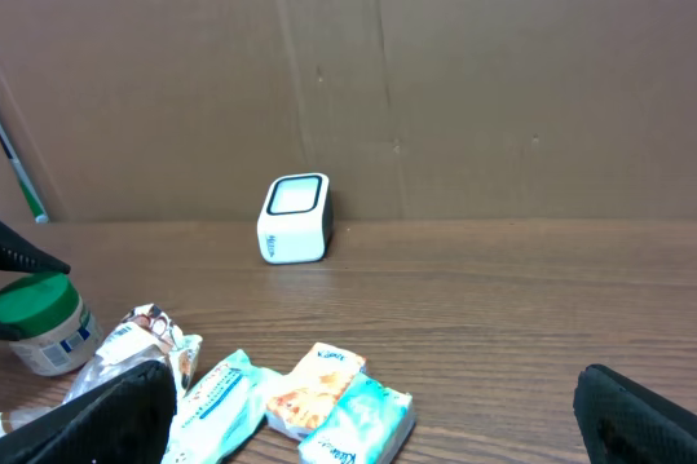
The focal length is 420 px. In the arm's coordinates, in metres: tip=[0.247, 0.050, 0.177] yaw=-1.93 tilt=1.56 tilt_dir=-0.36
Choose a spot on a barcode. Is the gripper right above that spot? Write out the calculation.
Barcode: at (52, 352)
Where the gripper would land: below the picture
Offset right in the picture ≈ -0.334 m
Offset up in the picture ≈ 0.237 m
Picture right, in the arm's axes = (cos(yaw), sin(yaw)) = (cos(-1.93), sin(-1.93)) = (-0.352, -0.936)
Picture up, in the arm's axes = (-sin(yaw), cos(yaw)) = (0.936, -0.352)
Move = offset right × picture right + offset up × picture up = -0.334 × (-0.352, -0.936) + 0.237 × (0.936, -0.352) = (0.339, 0.229) m
Target = tip + move = (0.247, 0.050) + (0.339, 0.229) = (0.586, 0.279) m
Length of the move = √(0.339² + 0.229²) = 0.409 m
Lined up (within 0.02 m)? 0.409 ≥ 0.02, so no
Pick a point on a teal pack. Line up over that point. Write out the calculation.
Teal pack: at (362, 432)
Where the gripper would land: below the picture
Offset right in the picture ≈ -0.030 m
Offset up in the picture ≈ 0.120 m
Picture right, in the arm's axes = (cos(yaw), sin(yaw)) = (cos(-1.93), sin(-1.93)) = (-0.352, -0.936)
Picture up, in the arm's axes = (-sin(yaw), cos(yaw)) = (0.936, -0.352)
Move = offset right × picture right + offset up × picture up = -0.030 × (-0.352, -0.936) + 0.120 × (0.936, -0.352) = (0.123, -0.014) m
Target = tip + move = (0.247, 0.050) + (0.123, -0.014) = (0.370, 0.036) m
Length of the move = √(0.123² + (-0.014)²) = 0.124 m
Already lined up (within 0.02 m)? 0.124 ≥ 0.02, so no
